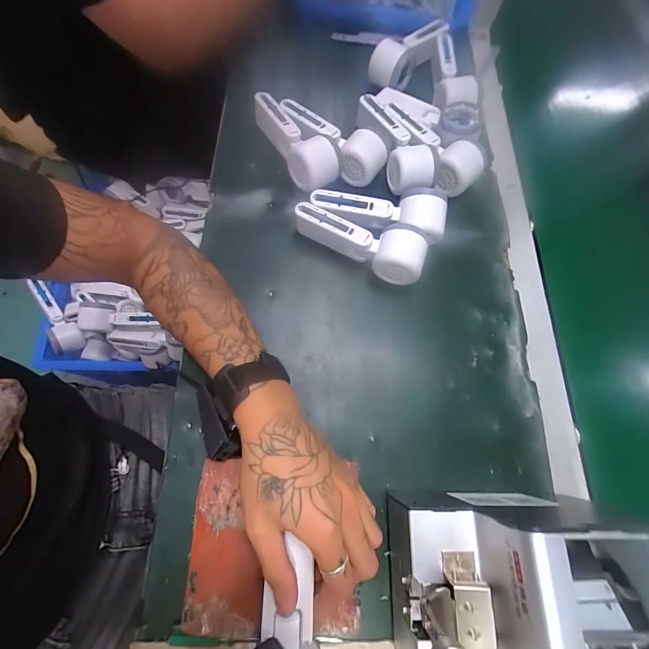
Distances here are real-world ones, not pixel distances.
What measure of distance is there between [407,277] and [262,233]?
196mm

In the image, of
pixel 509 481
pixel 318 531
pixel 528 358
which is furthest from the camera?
pixel 528 358

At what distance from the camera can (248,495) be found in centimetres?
24.5

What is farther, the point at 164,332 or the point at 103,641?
the point at 164,332

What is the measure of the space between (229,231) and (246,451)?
0.293m

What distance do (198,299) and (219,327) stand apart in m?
0.036

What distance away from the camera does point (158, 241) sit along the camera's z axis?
0.328m

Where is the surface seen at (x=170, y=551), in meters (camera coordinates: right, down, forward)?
(-0.147, 0.216, 0.314)

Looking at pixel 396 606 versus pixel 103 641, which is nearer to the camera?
pixel 396 606

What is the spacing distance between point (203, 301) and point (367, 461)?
23.8cm

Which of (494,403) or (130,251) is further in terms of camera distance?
(494,403)

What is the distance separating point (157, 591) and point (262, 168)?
497 millimetres

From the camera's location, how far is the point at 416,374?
0.381m

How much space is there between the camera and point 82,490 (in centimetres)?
39.0

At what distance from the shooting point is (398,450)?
14.20 inches

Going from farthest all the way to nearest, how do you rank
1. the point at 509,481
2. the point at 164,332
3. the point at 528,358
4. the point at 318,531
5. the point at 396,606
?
the point at 164,332
the point at 528,358
the point at 509,481
the point at 396,606
the point at 318,531

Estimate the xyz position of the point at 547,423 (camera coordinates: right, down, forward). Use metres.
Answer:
(0.251, 0.111, 0.371)

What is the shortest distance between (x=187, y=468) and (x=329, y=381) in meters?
0.169

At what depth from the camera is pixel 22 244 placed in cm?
25.6

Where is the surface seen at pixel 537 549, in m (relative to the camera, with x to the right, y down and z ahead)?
(0.130, 0.138, 0.202)

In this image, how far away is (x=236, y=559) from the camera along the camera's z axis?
0.279 metres

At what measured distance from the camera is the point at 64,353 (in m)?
0.671

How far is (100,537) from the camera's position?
0.383 meters
